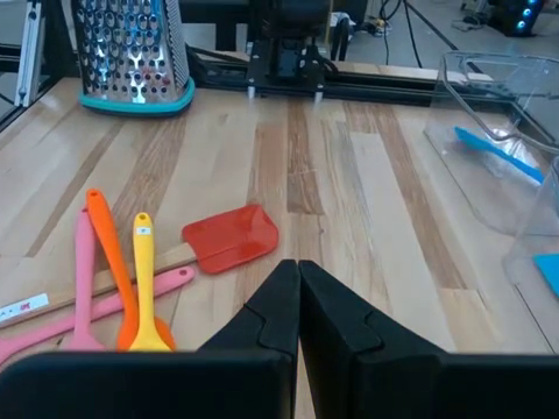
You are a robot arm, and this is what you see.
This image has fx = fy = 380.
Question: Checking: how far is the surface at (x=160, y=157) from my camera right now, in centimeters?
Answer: 44.9

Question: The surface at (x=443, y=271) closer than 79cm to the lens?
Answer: yes

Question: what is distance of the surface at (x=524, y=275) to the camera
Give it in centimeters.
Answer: 36.0

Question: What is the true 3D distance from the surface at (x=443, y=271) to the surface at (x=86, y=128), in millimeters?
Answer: 453

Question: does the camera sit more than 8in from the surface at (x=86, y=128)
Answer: yes

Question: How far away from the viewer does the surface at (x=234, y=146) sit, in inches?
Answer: 19.0

